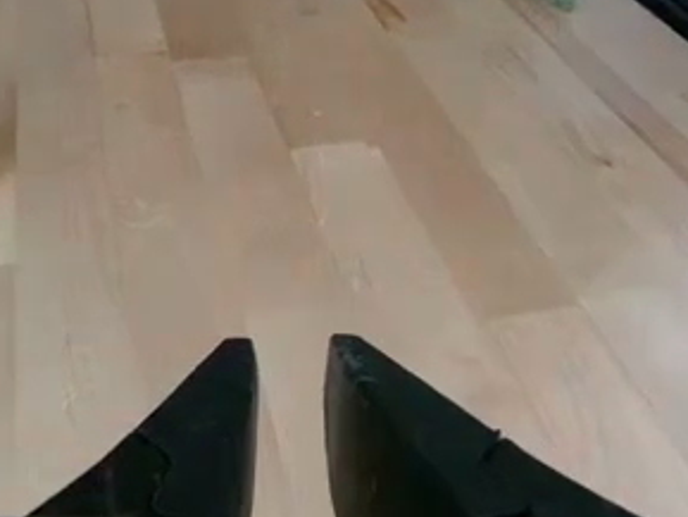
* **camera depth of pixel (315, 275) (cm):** 34.0
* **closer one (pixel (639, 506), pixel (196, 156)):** pixel (639, 506)
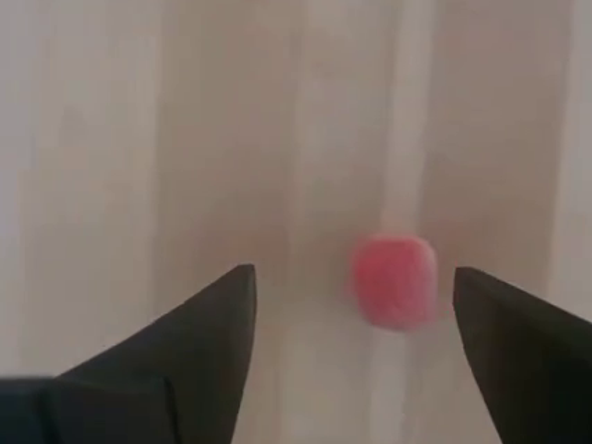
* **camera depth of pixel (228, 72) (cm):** 16.9
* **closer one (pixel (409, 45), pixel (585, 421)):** pixel (585, 421)
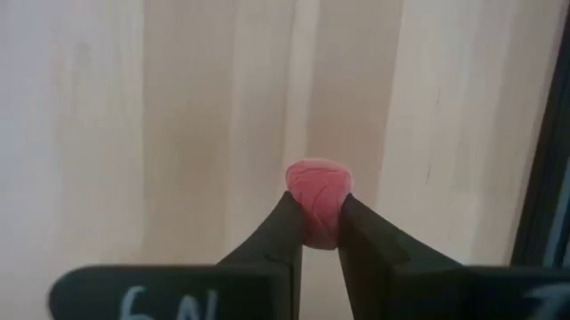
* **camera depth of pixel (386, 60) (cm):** 18.1
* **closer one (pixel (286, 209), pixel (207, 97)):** pixel (286, 209)
